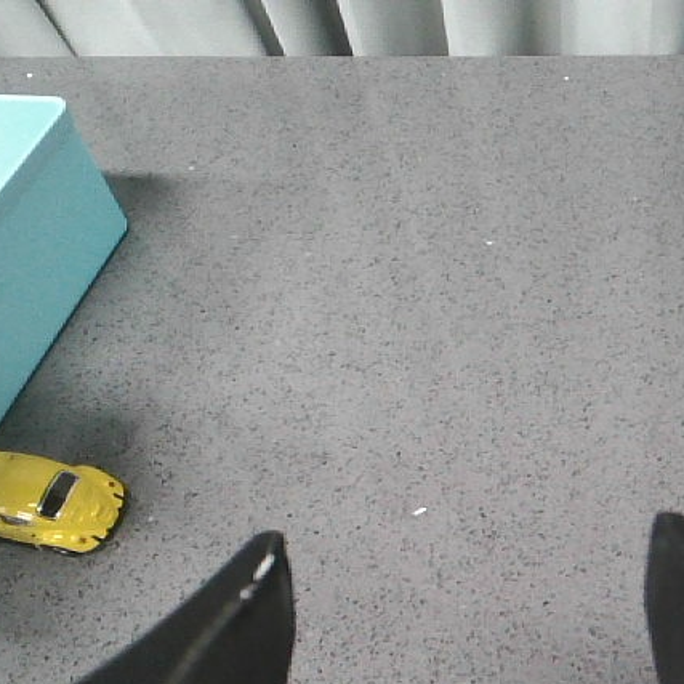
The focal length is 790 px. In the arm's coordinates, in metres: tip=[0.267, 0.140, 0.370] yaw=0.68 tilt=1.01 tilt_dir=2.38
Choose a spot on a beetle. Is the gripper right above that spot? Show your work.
Beetle: pixel (39, 502)
Where the gripper would land: below the picture
Offset right in the picture ≈ -0.270 m
Offset up in the picture ≈ 0.145 m
Picture right, in the arm's axes = (cos(yaw), sin(yaw)) = (cos(0.68), sin(0.68)) = (0.778, 0.629)
Picture up, in the arm's axes = (-sin(yaw), cos(yaw)) = (-0.629, 0.778)
Move = offset right * picture right + offset up * picture up = -0.270 * (0.778, 0.629) + 0.145 * (-0.629, 0.778) = (-0.301, -0.057) m
Goal = tip + move = (0.267, 0.140) + (-0.301, -0.057) = (-0.034, 0.083) m
Length of the move = sqrt((-0.301)^2 + (-0.057)^2) = 0.306 m
Lined up (within 0.02 m)? 0.306 >= 0.02, so no
